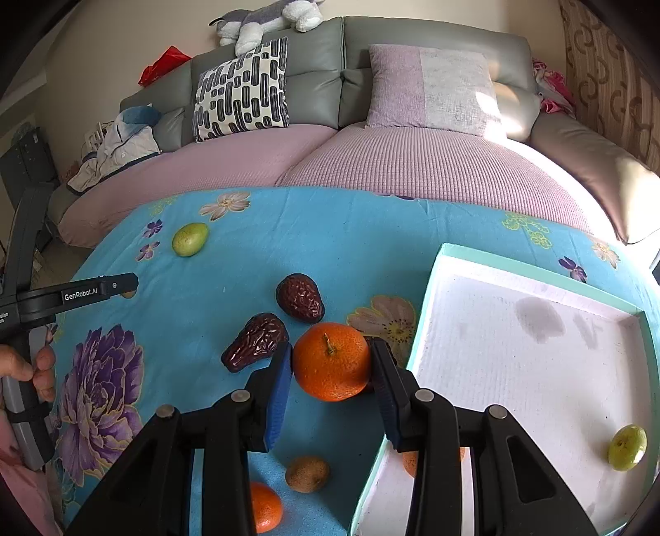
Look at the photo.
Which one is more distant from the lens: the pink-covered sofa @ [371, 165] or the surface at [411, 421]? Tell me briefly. The pink-covered sofa @ [371, 165].
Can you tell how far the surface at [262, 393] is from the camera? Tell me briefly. It's about 3.2 inches away.
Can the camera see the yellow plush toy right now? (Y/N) N.
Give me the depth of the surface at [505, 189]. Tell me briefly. 12.8 inches.
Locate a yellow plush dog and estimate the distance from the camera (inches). I can't tell, because I don't see any yellow plush dog.
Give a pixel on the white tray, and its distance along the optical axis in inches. [516, 371], 5.7 inches
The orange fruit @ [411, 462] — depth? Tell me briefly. Around 4.1 inches.
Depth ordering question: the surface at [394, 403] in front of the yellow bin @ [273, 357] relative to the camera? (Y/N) There isn't a yellow bin in this view.
